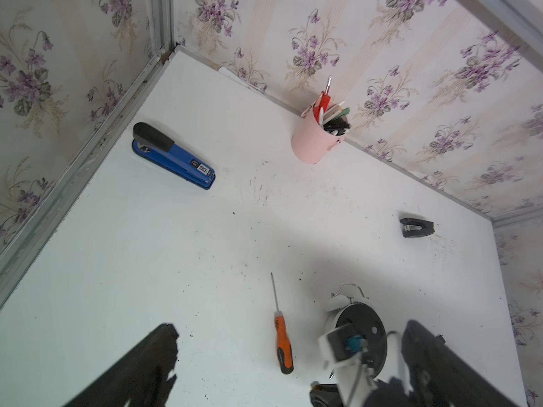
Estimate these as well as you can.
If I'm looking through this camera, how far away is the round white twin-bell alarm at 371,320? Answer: 43.5 centimeters
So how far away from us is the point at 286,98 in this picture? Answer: 63.0 centimeters
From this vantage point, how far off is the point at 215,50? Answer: 57.0 centimeters
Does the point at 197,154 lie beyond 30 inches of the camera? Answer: no
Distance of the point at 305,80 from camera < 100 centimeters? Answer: yes
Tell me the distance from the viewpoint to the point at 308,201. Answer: 54.6 centimeters
